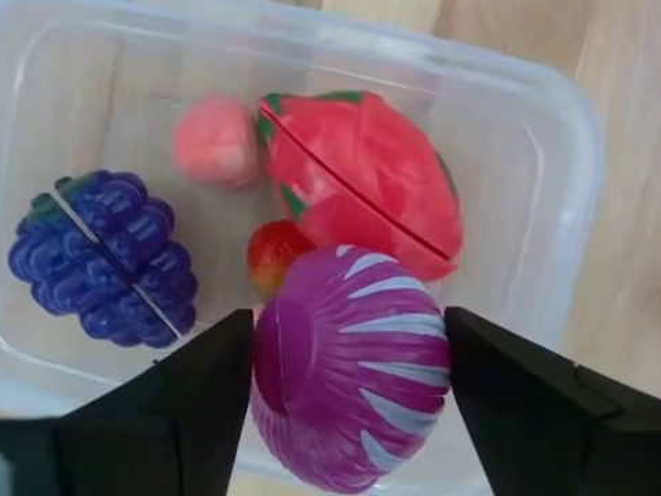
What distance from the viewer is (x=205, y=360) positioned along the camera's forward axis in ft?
0.24

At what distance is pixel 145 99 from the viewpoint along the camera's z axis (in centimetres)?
16.2

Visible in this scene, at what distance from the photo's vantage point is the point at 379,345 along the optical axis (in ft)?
0.29

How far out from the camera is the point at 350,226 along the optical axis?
12.4 centimetres

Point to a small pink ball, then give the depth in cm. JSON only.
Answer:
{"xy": [218, 141], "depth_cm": 13.3}

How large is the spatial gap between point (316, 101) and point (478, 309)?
98mm

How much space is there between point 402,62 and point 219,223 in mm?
89

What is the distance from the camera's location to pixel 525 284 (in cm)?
17.0

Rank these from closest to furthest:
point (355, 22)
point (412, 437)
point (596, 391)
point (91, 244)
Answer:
point (596, 391) → point (412, 437) → point (91, 244) → point (355, 22)

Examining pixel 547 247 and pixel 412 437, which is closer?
pixel 412 437

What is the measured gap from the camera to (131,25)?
0.524 ft

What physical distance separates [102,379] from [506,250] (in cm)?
16.5

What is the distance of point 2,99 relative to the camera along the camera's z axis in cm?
16.2

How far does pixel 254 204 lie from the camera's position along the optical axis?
16.6cm

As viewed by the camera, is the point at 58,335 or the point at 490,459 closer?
the point at 490,459

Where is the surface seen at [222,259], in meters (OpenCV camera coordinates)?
(-0.041, 0.004, 0.168)

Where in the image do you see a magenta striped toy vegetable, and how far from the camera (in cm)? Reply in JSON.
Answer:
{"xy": [350, 361], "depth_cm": 8.8}

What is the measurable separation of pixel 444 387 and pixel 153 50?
0.15m

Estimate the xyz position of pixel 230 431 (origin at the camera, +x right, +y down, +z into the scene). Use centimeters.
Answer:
(-1.9, 3.5, 8.3)
